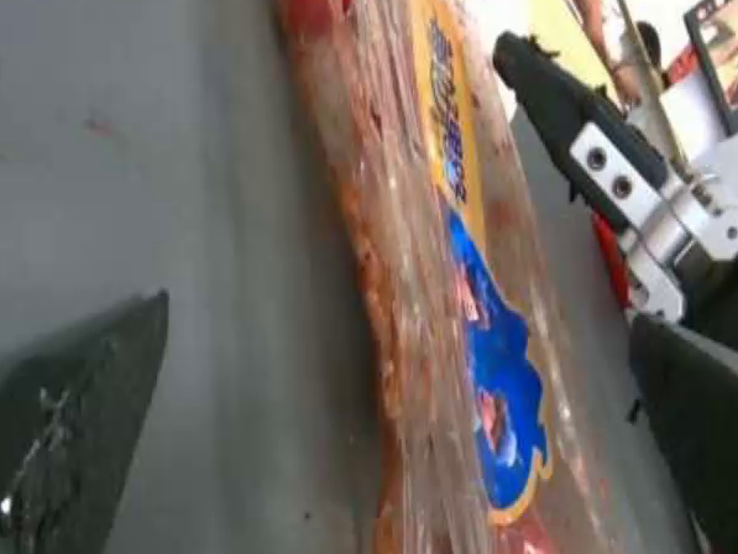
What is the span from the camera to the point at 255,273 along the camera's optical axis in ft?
0.529

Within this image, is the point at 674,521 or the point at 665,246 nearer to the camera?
the point at 665,246

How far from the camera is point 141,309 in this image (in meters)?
0.119

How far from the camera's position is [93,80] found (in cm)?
14.4

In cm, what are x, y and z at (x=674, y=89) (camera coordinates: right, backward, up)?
(73.0, -148.6, 33.4)

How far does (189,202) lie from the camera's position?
0.503 ft

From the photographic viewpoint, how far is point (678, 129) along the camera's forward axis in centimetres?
150.4

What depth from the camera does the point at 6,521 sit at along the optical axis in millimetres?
71

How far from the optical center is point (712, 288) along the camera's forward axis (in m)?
0.197

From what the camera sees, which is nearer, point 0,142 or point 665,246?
point 0,142

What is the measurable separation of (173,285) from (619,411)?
0.274 metres

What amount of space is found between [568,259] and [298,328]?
0.808ft

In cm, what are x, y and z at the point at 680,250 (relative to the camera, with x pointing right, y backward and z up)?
(10.0, -19.8, 0.6)

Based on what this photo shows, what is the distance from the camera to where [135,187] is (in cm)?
14.2

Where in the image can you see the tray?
(461, 293)

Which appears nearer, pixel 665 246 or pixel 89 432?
pixel 89 432

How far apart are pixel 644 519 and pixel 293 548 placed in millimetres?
229

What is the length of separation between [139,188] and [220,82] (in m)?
0.047
